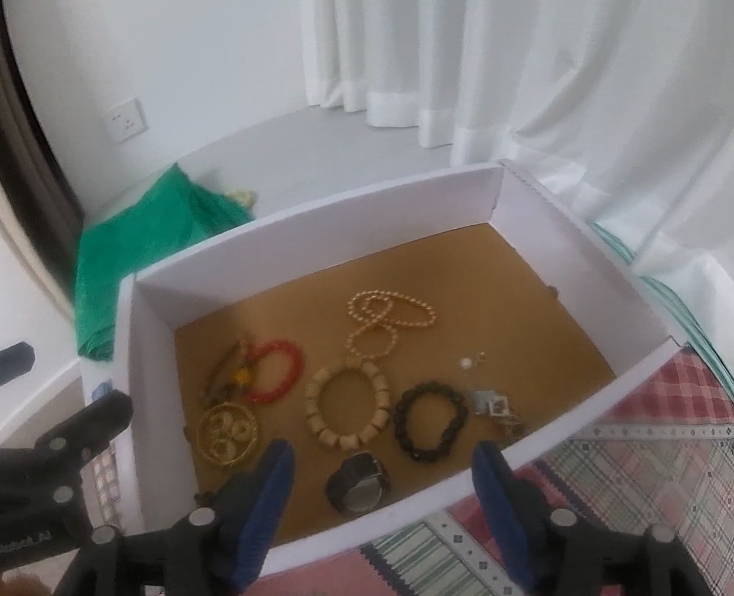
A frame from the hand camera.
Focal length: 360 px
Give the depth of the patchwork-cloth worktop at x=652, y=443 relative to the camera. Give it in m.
0.265

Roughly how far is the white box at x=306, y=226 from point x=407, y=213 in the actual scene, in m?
0.120

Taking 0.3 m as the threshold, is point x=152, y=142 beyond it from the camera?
Yep

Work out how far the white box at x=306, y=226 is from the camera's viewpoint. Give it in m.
0.374

